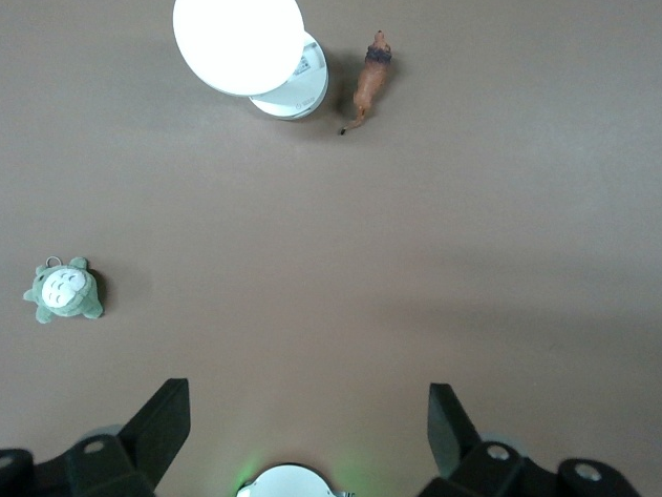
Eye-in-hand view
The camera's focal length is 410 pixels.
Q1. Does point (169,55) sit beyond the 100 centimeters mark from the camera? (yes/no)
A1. no

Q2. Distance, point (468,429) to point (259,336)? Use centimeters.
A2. 56.8 centimeters

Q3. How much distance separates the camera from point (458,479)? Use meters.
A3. 0.091 meters

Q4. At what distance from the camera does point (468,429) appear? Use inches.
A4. 4.6 inches

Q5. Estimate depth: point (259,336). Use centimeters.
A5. 65.5 centimeters

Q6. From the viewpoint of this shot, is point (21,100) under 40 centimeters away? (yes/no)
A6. no

